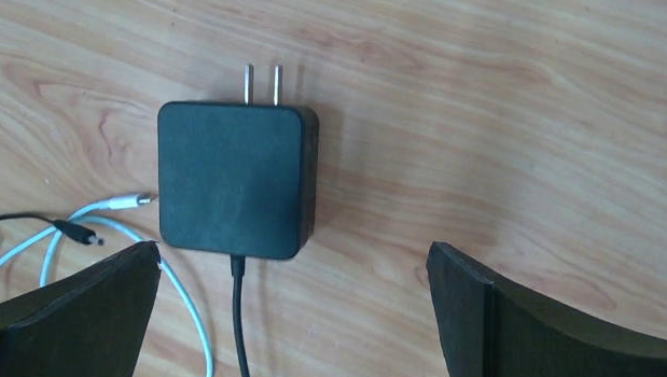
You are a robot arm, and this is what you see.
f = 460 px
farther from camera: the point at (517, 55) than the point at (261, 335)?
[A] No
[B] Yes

A

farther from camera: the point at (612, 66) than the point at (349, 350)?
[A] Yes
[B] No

B

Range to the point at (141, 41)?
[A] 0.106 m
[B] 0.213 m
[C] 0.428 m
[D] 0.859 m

B

